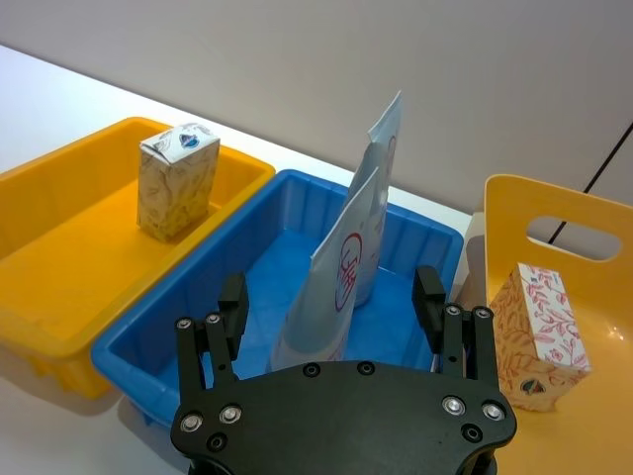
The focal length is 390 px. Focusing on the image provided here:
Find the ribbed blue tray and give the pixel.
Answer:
(169, 332)

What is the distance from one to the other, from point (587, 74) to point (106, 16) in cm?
60.3

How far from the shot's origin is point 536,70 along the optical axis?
0.385 metres

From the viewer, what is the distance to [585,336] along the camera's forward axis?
1.156 ft

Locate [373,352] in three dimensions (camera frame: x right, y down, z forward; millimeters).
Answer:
(43, 92, 304)

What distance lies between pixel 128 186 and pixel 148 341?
0.220 m

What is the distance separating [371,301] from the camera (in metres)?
0.338

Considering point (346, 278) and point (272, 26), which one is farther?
point (272, 26)

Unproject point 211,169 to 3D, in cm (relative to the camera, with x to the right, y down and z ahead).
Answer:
(-9.4, -5.8, 34.0)

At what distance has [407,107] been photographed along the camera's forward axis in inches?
17.85

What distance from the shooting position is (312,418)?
10.3 cm

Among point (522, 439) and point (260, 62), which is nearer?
point (522, 439)

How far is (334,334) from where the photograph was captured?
7.06 inches

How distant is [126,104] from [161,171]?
332mm

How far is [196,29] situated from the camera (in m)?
0.500

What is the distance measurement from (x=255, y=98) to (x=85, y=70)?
0.304m

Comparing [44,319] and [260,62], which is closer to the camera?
[44,319]

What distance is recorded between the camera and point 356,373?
0.116 metres
